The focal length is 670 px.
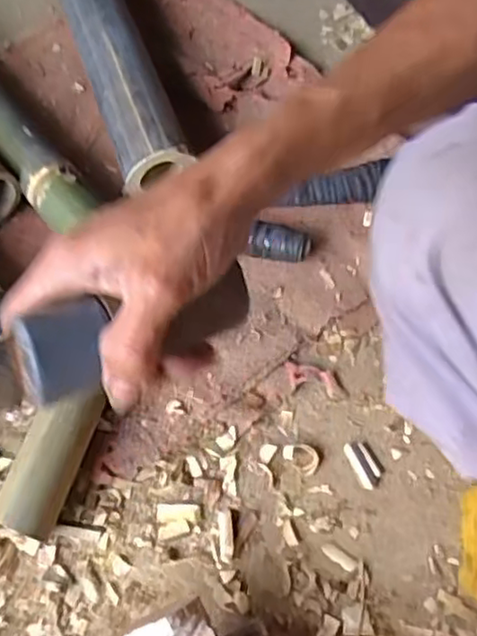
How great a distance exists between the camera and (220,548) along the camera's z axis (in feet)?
1.92

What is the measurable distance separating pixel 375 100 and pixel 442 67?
0.04m

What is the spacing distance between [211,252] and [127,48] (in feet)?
1.72

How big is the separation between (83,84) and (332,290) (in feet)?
1.32

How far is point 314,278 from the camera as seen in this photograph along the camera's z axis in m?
0.68

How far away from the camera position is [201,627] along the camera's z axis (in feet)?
1.62

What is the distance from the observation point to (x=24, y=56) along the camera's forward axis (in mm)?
815

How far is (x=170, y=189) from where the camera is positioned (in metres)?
0.27

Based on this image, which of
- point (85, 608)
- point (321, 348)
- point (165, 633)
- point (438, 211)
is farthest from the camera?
point (321, 348)

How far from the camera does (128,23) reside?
74.9 cm

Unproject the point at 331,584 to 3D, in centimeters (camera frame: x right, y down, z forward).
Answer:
(7.2, 20.8, 57.9)

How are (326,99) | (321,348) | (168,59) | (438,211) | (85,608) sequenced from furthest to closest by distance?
(168,59)
(321,348)
(85,608)
(326,99)
(438,211)

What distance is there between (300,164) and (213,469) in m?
0.38

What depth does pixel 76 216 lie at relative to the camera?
643 millimetres

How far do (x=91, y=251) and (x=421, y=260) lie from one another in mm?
131

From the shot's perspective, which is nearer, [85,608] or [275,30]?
[85,608]

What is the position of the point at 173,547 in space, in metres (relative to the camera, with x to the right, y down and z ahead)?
(-0.055, 0.186, 0.587)

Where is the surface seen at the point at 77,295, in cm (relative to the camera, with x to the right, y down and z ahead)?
(-6.8, -1.0, 28.0)

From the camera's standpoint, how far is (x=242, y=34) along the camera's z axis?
0.81 metres

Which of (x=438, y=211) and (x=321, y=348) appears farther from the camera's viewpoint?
(x=321, y=348)

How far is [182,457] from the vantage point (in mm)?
617

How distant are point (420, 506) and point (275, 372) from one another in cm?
16.3

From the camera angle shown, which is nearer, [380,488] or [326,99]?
[326,99]
